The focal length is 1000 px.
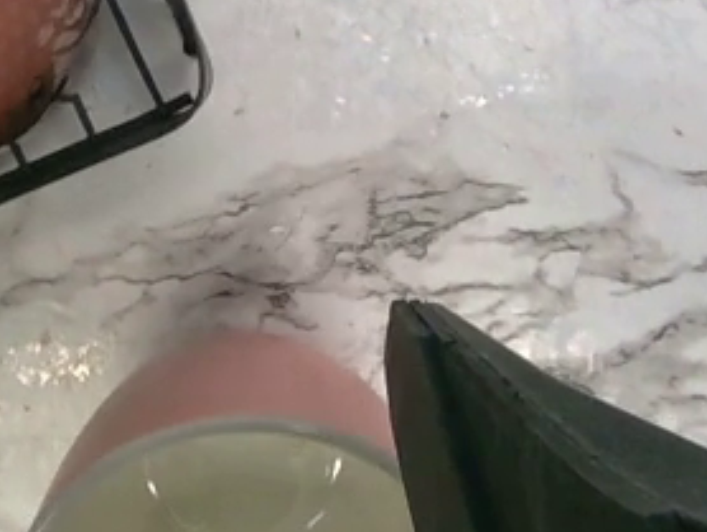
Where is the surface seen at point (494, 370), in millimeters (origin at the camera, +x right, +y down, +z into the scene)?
(15, 12, 118)

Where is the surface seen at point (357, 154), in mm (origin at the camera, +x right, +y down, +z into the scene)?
(0, -29, 256)

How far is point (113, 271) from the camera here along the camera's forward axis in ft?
0.832

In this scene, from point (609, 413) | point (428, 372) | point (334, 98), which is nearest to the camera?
point (609, 413)

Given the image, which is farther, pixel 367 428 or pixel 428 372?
pixel 367 428

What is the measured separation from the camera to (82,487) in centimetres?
15.6

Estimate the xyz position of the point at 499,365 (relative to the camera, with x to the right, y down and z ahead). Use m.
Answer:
(0.016, 0.011, 0.119)

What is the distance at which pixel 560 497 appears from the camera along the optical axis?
0.300 ft

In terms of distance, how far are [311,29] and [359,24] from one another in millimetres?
12

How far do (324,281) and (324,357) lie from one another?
0.021m

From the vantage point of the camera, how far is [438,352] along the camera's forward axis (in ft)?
0.434

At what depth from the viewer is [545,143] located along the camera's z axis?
26.2cm

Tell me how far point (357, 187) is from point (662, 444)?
16.7 centimetres

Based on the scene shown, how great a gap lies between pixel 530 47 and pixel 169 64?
91 millimetres

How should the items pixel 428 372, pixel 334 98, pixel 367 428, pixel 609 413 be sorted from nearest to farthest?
pixel 609 413
pixel 428 372
pixel 367 428
pixel 334 98

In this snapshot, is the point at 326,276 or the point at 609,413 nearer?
the point at 609,413

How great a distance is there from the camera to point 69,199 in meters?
0.249

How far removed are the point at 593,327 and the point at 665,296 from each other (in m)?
0.019

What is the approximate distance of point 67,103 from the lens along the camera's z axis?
245 mm

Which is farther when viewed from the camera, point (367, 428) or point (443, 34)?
point (443, 34)

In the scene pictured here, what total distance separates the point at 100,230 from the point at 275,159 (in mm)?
49

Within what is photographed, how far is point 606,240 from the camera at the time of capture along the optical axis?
0.268 meters

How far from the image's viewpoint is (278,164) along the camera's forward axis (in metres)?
0.254
